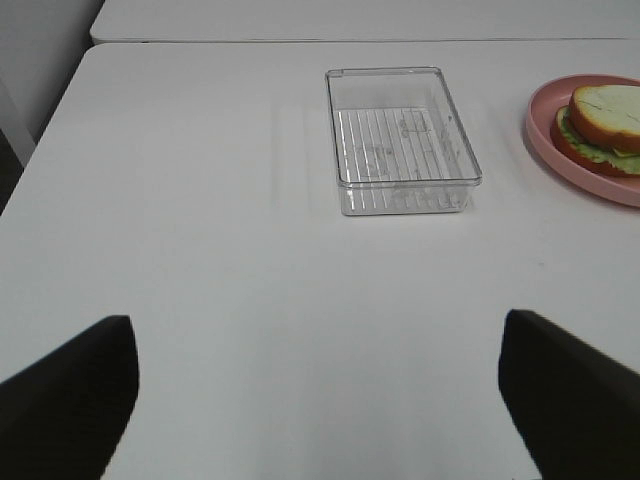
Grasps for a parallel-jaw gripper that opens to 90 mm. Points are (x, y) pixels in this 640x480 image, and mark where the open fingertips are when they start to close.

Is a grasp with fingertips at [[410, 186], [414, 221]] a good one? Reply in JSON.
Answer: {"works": true}

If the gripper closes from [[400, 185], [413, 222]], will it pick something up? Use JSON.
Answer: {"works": true}

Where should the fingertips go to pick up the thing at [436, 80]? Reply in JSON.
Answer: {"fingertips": [[425, 135], [469, 130]]}

